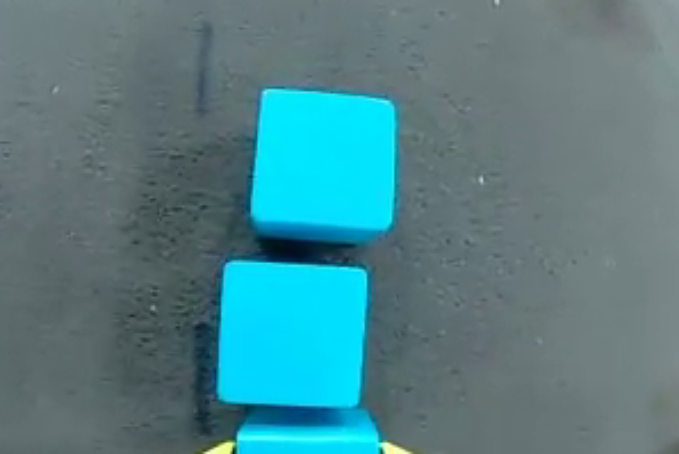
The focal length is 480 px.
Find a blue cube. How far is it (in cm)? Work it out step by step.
Pixel: (322, 144)
Edges: (319, 239), (331, 94)
Size in the image = √((331 - 319)² + (239 - 94)²) = 145 px
Physical size ≈ 3.2 cm
Depth = focal length × physical size / size in the image = 480 × 3.2 / 145 = 10.6 cm
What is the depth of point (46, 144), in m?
0.127
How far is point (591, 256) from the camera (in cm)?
13.3
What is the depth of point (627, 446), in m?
0.130
